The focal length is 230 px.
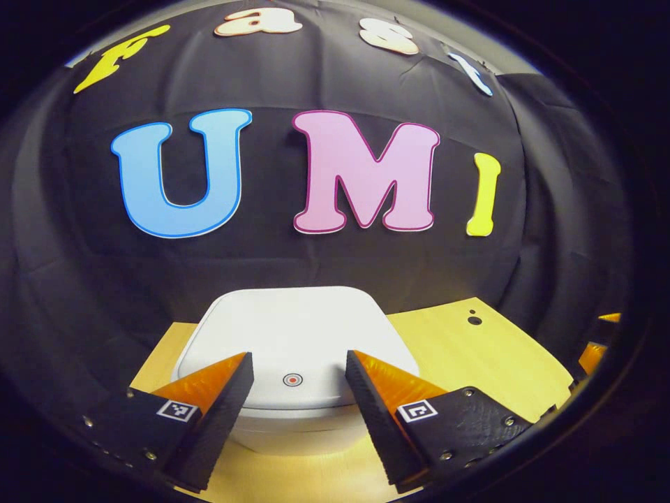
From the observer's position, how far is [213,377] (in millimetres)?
91

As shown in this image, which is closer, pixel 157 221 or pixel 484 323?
pixel 157 221

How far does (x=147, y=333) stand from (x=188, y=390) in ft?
2.300

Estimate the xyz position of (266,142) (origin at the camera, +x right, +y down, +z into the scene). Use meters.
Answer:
(-0.131, -0.257, 0.392)

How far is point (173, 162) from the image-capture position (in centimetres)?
34.4

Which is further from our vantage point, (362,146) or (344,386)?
(362,146)

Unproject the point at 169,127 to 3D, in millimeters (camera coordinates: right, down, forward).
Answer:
(-332, -311, 306)

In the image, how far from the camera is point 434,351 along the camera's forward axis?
516mm

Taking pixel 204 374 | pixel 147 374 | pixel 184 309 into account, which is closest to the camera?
pixel 204 374

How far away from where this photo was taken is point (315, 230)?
0.487 meters

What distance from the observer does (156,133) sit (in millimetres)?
298

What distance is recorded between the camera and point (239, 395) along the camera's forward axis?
92 millimetres

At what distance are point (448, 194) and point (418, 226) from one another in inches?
5.50

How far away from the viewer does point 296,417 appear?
11.4 cm

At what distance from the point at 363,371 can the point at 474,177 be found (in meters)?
0.663

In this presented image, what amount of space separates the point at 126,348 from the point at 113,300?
25.1 centimetres

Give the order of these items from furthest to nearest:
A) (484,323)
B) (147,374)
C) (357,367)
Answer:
1. (484,323)
2. (147,374)
3. (357,367)

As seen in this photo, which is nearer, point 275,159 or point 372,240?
point 275,159

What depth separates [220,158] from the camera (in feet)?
1.226

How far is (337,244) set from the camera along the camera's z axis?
1.696ft

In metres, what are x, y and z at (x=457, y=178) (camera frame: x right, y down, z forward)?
(0.345, -0.226, 0.521)

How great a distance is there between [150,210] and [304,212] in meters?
0.354

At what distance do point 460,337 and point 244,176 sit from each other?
0.756 metres
